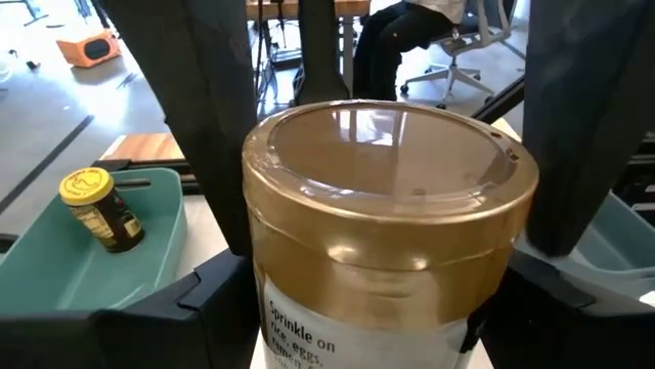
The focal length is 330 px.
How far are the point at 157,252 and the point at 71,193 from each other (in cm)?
11.6

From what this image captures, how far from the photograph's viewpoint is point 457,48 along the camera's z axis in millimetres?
2414

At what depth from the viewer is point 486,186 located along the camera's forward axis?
2.37 inches

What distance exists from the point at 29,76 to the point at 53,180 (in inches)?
77.29

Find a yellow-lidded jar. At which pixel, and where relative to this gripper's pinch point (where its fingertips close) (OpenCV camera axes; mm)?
[98,209], offset (-271, 6, 260)

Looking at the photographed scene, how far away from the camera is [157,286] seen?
322 millimetres

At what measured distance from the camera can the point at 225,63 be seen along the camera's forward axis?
6.4 cm

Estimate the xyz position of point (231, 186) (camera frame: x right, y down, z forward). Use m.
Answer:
(-0.022, 0.000, 0.074)

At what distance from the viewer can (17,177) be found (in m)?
1.924

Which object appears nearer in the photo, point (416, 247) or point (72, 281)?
point (416, 247)

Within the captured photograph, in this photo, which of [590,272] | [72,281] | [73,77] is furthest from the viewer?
[73,77]

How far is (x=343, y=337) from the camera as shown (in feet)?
0.208

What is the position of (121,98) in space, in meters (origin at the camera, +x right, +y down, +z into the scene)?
(-1.712, -0.724, 2.686)

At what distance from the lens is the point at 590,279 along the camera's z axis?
12.32 inches

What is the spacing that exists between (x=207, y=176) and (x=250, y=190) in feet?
0.055

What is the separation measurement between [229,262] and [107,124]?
2829 millimetres

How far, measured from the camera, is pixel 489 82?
8.751 feet
